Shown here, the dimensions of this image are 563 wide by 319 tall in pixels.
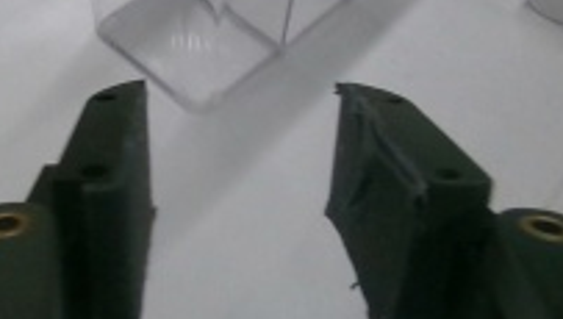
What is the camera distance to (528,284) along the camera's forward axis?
0.234ft

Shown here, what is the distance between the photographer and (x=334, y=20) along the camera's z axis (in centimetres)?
23.8

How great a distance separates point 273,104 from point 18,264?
15.1cm

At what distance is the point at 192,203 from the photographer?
188 mm

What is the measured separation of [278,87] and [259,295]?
0.08m

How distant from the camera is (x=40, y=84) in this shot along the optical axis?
8.12 inches

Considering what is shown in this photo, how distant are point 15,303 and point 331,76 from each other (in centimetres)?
17.3

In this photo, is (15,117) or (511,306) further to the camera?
(15,117)

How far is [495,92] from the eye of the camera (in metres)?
0.23

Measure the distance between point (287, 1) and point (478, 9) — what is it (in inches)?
3.41

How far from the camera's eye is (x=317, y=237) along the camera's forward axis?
187mm

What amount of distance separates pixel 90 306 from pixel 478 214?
56mm

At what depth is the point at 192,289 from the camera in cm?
17.2

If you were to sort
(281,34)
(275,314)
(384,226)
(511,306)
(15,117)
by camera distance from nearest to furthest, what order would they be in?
1. (511,306)
2. (384,226)
3. (275,314)
4. (15,117)
5. (281,34)

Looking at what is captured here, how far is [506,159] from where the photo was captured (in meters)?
0.21

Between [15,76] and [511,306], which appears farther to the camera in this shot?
[15,76]

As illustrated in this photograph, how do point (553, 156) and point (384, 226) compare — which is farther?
point (553, 156)

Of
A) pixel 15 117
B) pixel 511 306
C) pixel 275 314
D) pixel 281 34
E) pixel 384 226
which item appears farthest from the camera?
pixel 281 34

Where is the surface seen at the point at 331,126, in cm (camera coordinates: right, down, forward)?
(1.6, -1.1, 21.0)

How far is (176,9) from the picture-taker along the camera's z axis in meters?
0.18

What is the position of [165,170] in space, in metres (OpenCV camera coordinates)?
(-0.038, 0.004, 0.193)

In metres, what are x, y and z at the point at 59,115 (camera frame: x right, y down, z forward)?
(-0.077, -0.015, 0.200)

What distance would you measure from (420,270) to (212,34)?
116 millimetres
